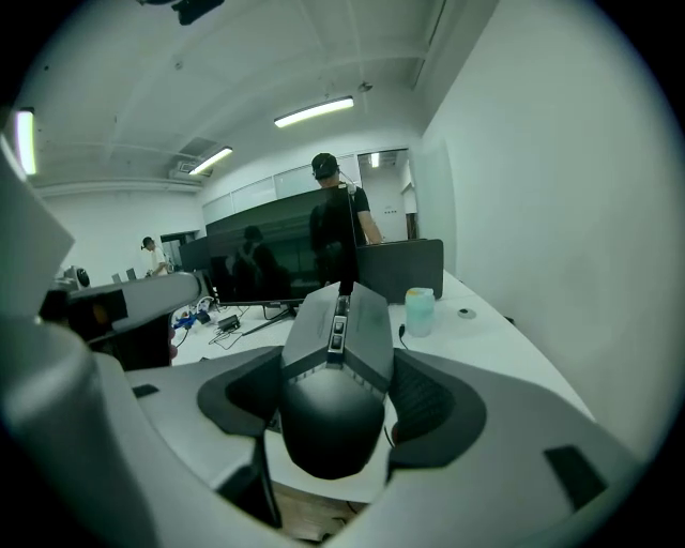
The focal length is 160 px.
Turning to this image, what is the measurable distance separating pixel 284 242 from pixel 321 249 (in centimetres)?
13.1

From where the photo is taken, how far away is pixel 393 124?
208.4 centimetres

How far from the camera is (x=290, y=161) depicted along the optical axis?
2.580 meters

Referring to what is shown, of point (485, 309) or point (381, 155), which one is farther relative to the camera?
point (381, 155)

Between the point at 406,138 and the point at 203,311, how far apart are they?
10.876 feet

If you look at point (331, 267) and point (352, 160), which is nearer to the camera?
point (331, 267)

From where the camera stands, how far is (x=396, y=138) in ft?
7.107

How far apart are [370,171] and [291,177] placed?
1.459m

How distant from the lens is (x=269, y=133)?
242.2 centimetres

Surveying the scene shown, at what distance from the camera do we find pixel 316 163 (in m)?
0.921

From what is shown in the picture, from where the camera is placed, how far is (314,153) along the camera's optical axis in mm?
2476

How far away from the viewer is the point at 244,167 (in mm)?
2739

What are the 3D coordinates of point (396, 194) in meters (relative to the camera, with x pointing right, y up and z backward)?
(0.976, 1.415, -2.717)

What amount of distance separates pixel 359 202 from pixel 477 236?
4.197 feet

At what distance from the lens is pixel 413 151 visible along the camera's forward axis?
7.185 feet

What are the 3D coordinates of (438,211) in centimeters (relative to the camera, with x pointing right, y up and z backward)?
(141.0, 89.3, -212.0)

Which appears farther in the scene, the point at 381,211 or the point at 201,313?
the point at 381,211

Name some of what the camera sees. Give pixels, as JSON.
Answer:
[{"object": "black wired mouse", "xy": [334, 377]}]
